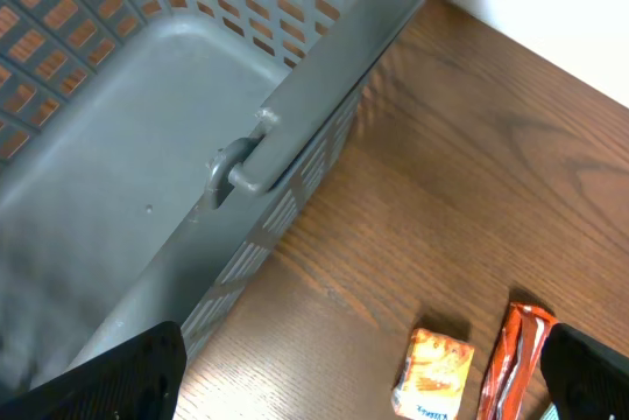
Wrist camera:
- Relative to my fingertips, how far to the side is the grey basket at (164, 140) (inches)? A rough figure will do.
- left: 7 inches
- Which way is the orange packet at (429, 391) from the hand, and how far along each of the hand's axes (inches)? A rough figure will do.
- right: 2 inches; down: 8 inches; forward: 6 inches
- What's the approach distance from the fingertips to the grey basket at (164, 140) (inches)? A rough figure will do.
- ~10 inches
